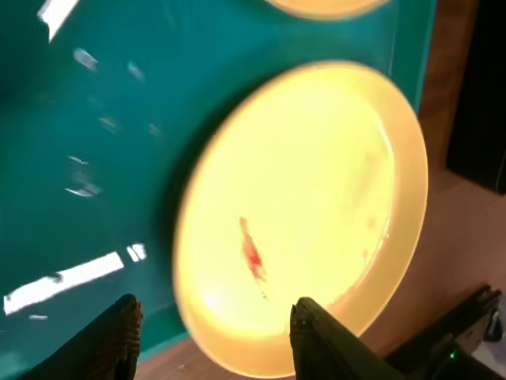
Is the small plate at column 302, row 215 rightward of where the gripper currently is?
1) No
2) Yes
2
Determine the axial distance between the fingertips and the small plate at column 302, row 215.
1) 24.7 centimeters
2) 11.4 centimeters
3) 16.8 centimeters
2
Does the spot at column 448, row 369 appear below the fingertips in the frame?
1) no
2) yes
2
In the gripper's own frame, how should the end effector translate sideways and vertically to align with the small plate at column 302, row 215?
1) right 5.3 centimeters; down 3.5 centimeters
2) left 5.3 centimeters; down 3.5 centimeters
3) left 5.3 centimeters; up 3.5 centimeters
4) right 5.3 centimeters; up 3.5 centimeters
1
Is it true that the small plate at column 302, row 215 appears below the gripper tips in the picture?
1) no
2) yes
1
